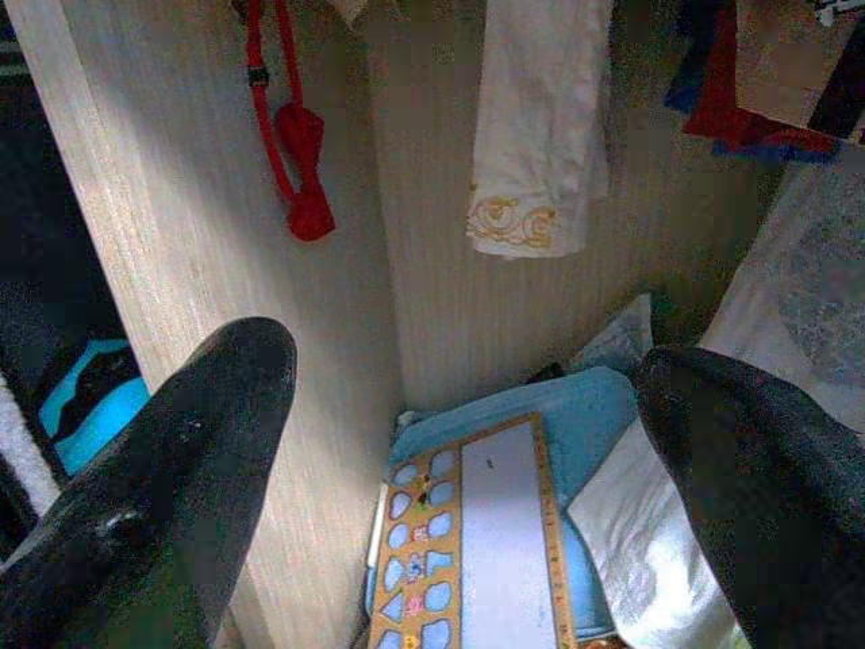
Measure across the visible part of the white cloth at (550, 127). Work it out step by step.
Physical span ≈ 8.3 cm
Opposite edges: (477, 126), (600, 129)
Span in pixels = sqrt((600 - 477)^2 + (129 - 126)^2) = 123 px
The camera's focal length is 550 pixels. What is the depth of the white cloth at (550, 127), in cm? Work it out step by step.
Depth = focal length * physical span / span in pixels = 550 * 8.3 / 123 = 37.1 cm
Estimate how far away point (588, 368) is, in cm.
59.8
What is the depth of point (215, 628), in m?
0.073
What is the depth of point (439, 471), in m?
0.624
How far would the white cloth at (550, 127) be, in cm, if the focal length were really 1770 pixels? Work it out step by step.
Depth = focal length * physical span / span in pixels = 1770 * 8.3 / 123 = 119.4 cm
